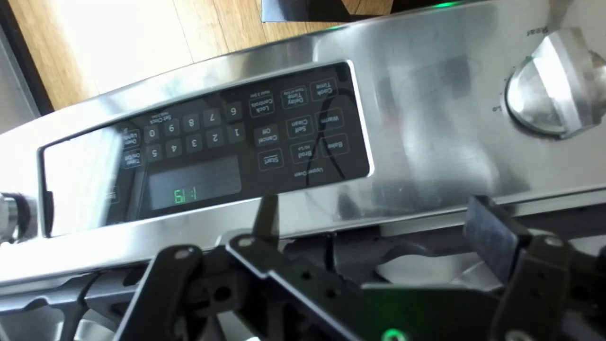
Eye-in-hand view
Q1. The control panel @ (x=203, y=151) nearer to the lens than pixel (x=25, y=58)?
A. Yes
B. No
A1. A

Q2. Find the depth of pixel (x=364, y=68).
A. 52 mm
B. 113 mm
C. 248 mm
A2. C

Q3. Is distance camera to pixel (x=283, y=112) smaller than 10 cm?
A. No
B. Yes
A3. A

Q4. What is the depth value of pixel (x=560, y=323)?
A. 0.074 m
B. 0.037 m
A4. A

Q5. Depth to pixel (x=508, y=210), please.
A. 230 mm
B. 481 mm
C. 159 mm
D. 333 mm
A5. A

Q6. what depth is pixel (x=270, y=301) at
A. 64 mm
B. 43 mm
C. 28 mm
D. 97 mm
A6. D

